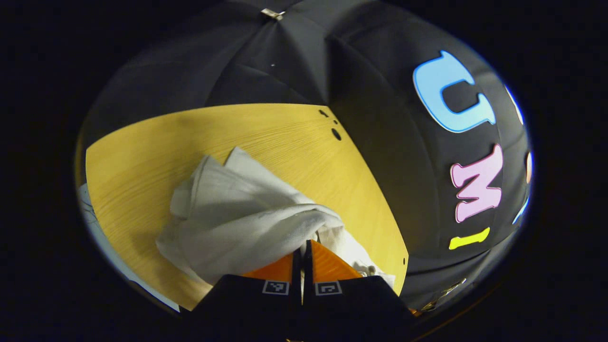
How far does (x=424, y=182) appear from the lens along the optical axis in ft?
1.416

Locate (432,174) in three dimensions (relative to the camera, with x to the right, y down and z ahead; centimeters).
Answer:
(45.5, 0.4, 39.8)

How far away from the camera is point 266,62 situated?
0.375 m

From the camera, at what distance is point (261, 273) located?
7.4cm

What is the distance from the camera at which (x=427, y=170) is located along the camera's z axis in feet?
1.335

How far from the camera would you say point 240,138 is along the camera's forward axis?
22.6 cm

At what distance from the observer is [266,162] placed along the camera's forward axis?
0.790 ft

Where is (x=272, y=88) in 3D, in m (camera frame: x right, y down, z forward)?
(-0.113, -0.345, 0.460)

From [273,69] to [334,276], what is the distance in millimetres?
596

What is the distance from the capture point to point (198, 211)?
0.125m

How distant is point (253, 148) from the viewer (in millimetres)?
235

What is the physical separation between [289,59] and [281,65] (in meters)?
0.036

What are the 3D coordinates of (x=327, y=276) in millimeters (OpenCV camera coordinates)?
(14, 71, 72)

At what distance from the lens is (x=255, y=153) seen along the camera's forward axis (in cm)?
23.3
